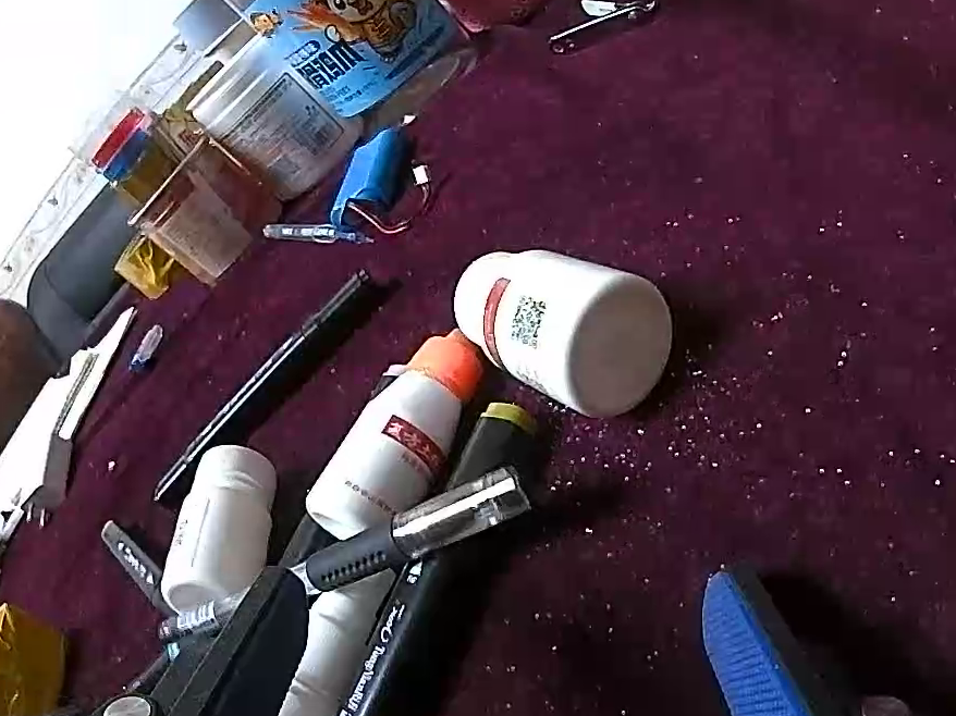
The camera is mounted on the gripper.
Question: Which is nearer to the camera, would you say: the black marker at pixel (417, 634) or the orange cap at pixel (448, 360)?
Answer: the black marker

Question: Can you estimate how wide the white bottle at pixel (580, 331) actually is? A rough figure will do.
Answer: roughly 0.03 m

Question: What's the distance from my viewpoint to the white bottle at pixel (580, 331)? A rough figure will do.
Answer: roughly 0.14 m

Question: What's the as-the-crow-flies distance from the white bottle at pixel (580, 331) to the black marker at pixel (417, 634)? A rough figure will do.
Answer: roughly 0.08 m

